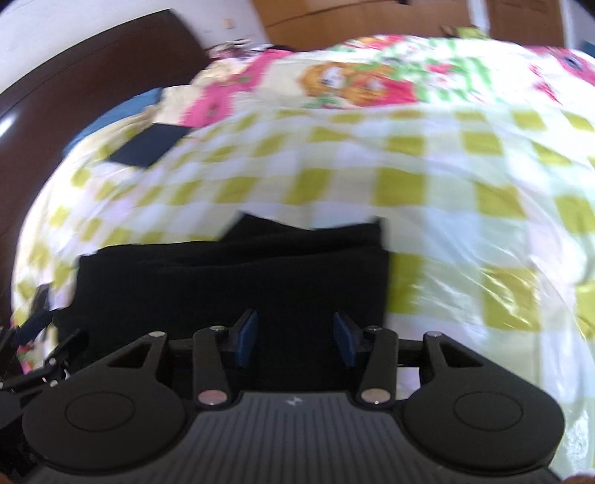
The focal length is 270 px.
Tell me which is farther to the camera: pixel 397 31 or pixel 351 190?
pixel 397 31

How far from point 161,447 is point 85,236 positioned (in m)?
0.57

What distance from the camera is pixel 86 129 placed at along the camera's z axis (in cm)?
60.7

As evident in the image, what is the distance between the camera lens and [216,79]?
94.3cm

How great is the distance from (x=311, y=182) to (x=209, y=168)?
220 millimetres

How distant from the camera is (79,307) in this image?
27.2cm

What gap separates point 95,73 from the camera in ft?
2.33

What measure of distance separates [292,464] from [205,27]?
198.1cm

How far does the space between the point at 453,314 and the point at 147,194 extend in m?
0.53

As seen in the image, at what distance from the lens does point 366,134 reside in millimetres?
384

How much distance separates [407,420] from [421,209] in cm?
23.4

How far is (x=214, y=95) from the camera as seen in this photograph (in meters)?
0.77

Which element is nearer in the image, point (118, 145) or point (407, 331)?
point (407, 331)

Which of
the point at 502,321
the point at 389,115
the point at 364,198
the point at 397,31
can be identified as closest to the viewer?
the point at 502,321

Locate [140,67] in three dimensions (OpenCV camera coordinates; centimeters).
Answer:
(-66.3, -78.9, 87.1)

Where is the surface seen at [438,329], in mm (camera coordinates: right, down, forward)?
(103, 56, 174)

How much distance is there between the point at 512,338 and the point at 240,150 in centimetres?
47.4

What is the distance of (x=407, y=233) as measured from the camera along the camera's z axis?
0.778 feet

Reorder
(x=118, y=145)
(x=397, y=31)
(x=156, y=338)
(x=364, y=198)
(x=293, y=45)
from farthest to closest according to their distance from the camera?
(x=293, y=45), (x=397, y=31), (x=118, y=145), (x=364, y=198), (x=156, y=338)

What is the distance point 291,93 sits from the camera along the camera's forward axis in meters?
0.68

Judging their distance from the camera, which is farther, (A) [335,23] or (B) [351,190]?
(A) [335,23]

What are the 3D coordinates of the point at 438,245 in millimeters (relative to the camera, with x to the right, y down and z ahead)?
(125, -4, 218)

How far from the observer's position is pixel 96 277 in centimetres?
28.9
